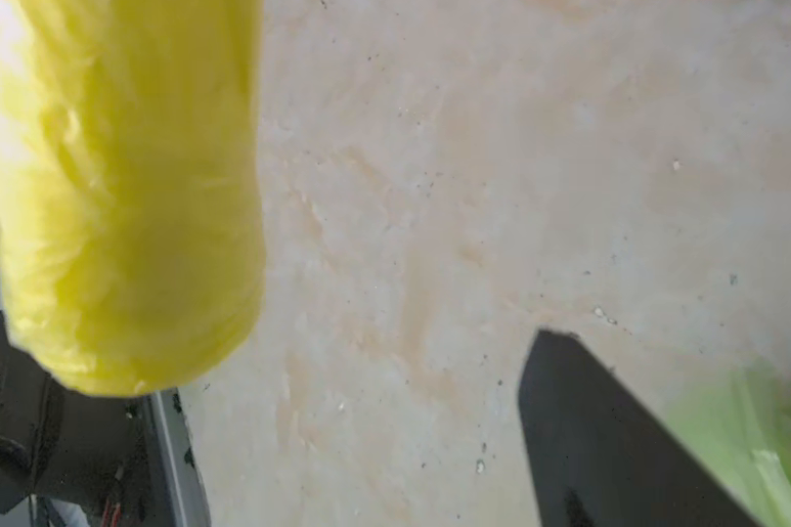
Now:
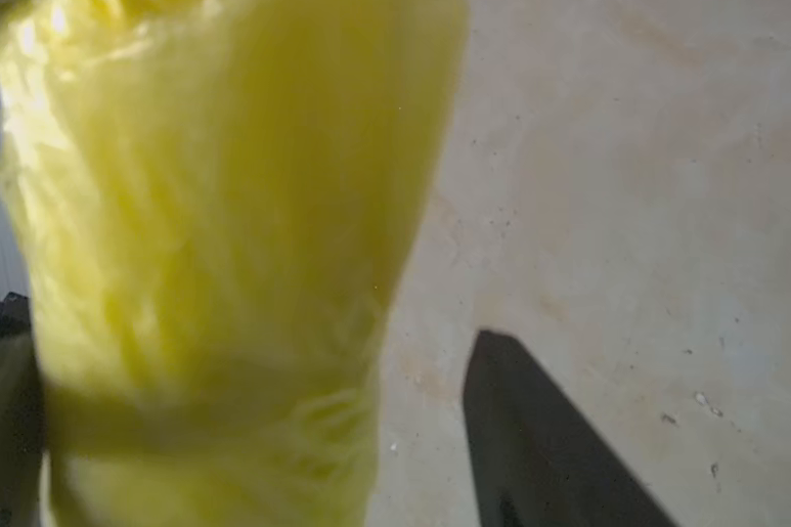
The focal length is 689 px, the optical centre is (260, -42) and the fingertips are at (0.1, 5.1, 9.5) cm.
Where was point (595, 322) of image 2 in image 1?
[509, 261]
